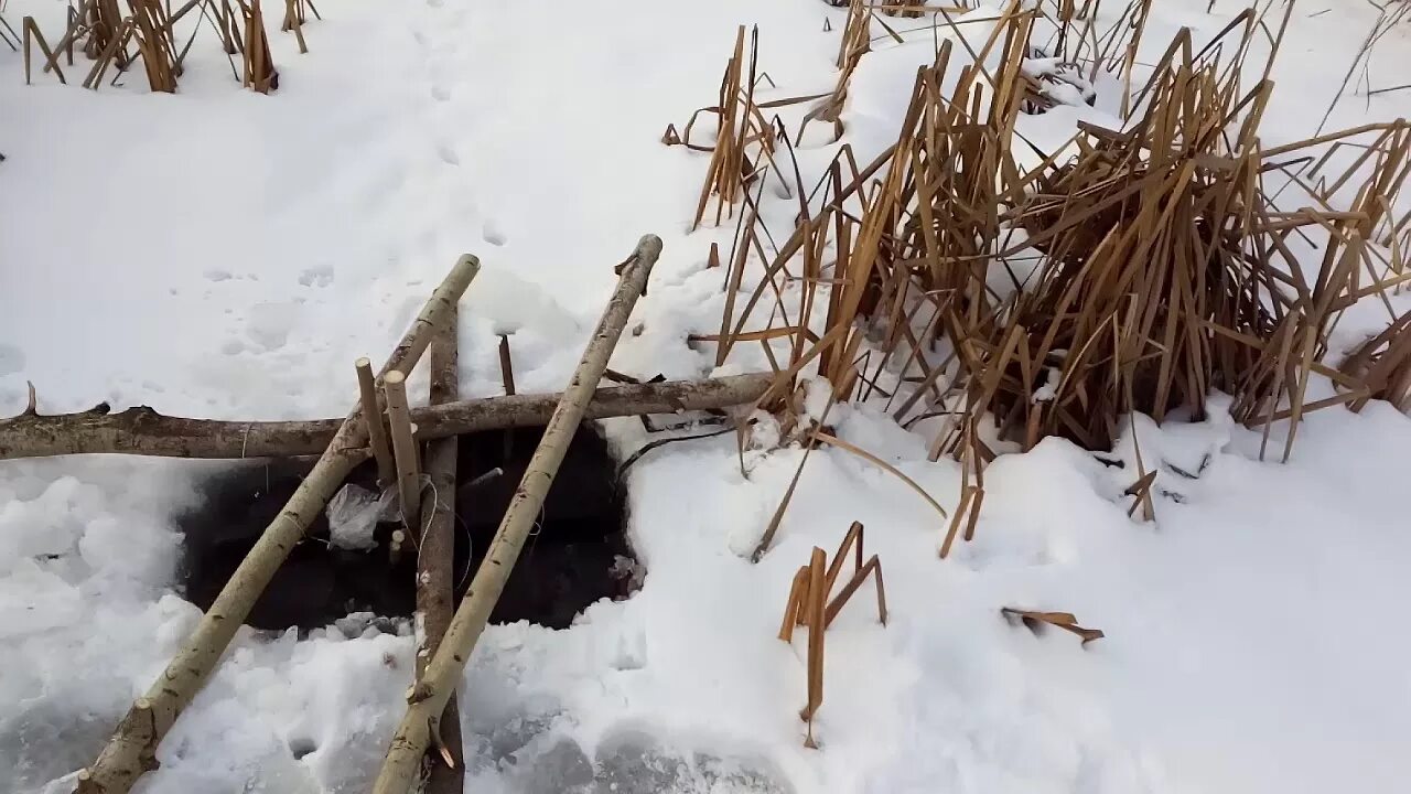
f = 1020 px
the peeled wooden stick at pixel (441, 564) grip opening (metres):
0.07
the wooden pole at pixel (404, 450) grip opening (metres):
0.04
the birch pole with bark at pixel (513, 536) to the wooden pole at pixel (404, 450) straight line (metres):
0.27
camera depth of the peeled wooden stick at pixel (441, 564) (metres):
2.02
the broken reed at pixel (827, 609) observed depth (metres):
1.89
